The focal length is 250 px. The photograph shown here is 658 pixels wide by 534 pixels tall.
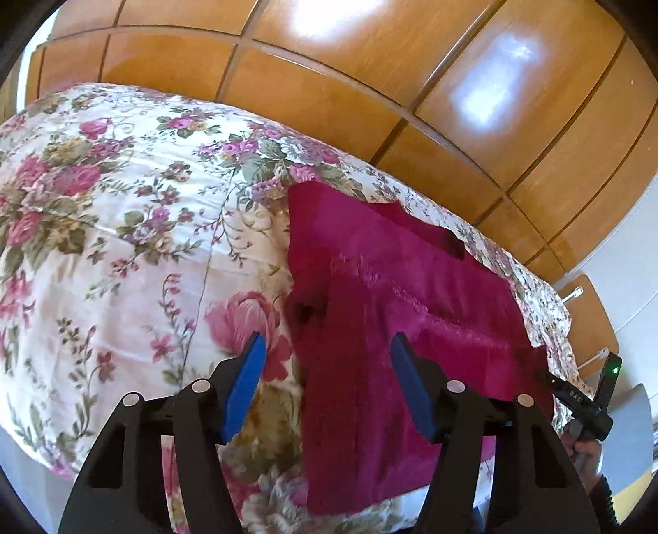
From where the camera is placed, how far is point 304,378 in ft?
0.56

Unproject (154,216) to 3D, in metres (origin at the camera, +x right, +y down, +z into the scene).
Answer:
(-0.158, -0.053, 0.187)

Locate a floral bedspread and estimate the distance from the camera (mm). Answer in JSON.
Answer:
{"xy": [123, 247], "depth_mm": 154}

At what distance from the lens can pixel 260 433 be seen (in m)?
0.13

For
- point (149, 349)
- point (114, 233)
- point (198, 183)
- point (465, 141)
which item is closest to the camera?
point (149, 349)

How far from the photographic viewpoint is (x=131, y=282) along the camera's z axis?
0.14m

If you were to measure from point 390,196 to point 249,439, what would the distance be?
41.2cm

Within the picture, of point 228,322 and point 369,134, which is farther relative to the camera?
point 369,134

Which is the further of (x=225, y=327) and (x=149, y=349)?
(x=225, y=327)

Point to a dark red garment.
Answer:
(394, 329)

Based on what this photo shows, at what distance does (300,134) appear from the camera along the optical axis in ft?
1.44

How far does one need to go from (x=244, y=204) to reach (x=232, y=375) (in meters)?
0.21

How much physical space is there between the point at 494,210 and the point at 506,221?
3.13 inches

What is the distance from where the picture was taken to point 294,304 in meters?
0.19

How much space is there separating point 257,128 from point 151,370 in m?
0.38

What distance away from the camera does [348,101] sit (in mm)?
446

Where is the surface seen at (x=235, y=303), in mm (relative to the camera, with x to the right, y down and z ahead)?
(-70, 22, 181)

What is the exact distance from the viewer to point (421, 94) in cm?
41.8

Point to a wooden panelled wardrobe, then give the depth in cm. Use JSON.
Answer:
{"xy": [370, 82], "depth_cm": 41.0}

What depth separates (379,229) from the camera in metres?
0.26
